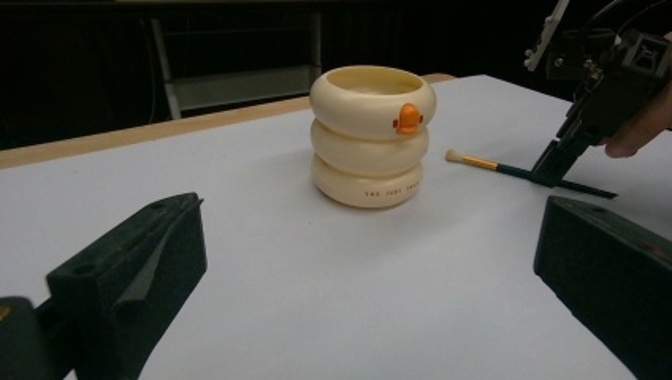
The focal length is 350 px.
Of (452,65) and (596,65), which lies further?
(452,65)

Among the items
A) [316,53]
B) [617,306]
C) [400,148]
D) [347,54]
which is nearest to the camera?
[617,306]

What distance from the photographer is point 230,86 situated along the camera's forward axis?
1.693m

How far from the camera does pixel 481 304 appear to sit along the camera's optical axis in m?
0.220

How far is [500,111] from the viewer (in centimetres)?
50.6

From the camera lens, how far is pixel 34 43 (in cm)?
124.1

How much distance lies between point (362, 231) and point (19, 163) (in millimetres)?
372

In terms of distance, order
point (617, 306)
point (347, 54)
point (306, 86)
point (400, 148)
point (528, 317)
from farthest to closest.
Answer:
point (347, 54), point (306, 86), point (400, 148), point (528, 317), point (617, 306)

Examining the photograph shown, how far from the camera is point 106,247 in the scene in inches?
2.47

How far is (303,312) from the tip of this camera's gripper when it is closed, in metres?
0.122

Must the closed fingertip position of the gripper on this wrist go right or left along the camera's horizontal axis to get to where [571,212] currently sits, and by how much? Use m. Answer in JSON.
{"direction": "right", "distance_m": 0.043}

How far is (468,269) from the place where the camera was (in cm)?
24.4

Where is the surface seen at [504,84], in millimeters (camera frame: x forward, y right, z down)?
(621, 305, -192)

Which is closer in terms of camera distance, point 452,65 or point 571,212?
point 571,212

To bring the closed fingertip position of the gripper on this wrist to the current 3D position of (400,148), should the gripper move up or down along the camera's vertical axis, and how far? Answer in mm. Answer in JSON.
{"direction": "up", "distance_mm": 40}

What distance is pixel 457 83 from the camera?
61.8 centimetres

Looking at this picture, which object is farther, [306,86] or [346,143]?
[306,86]

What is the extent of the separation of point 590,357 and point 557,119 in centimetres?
39.7

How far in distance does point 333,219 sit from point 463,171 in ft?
0.521

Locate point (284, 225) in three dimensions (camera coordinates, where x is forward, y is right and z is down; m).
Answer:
(0.277, -0.042, 0.028)

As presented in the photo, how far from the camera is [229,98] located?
1718mm

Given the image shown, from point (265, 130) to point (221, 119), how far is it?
11.0cm

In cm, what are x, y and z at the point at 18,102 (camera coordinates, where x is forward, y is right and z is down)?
(131.5, -122.5, -34.0)

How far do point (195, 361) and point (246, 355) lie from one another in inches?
1.04

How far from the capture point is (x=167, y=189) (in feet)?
1.032

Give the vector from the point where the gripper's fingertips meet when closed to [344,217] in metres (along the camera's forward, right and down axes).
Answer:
(0.175, -0.003, 0.015)

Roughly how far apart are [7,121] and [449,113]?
1681 mm
